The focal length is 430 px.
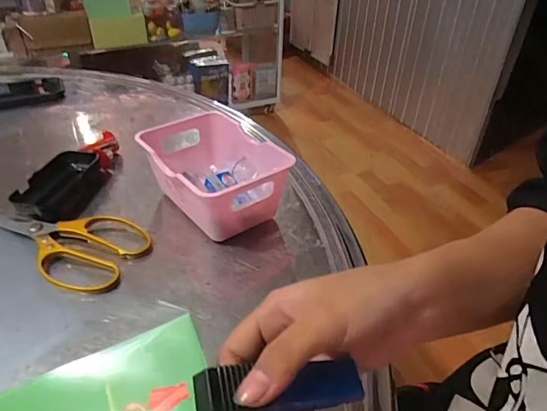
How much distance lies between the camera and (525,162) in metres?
1.876

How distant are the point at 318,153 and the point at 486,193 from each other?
765 millimetres

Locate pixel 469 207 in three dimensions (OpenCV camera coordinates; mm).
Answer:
(793, 10, 1759)

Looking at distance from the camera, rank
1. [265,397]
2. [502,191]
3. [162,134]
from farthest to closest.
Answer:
1. [502,191]
2. [162,134]
3. [265,397]

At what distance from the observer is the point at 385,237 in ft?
5.614

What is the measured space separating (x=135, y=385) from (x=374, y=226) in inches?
62.12

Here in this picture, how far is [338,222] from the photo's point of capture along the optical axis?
43.9 centimetres

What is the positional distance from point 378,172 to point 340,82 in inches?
43.14

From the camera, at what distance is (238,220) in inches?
15.94

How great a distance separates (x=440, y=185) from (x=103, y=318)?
1.653 meters

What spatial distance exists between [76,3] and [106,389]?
192.8 cm

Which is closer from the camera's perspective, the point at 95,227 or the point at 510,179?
the point at 95,227

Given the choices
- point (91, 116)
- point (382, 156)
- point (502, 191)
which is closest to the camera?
point (91, 116)

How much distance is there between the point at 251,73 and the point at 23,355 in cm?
200.3

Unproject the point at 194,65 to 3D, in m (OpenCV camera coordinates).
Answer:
(-0.384, -0.684, 2.094)

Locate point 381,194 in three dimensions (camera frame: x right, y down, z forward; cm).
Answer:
(44.7, -4.7, 179.3)

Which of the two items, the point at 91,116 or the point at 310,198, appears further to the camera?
the point at 91,116

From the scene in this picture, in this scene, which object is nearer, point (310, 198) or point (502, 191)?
point (310, 198)

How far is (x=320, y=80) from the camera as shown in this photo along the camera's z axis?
2773 millimetres

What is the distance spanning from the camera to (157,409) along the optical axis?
213 millimetres

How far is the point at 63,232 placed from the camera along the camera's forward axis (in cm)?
41.5

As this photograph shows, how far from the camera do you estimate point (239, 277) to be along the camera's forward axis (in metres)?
0.382

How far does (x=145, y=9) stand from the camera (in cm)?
179.4
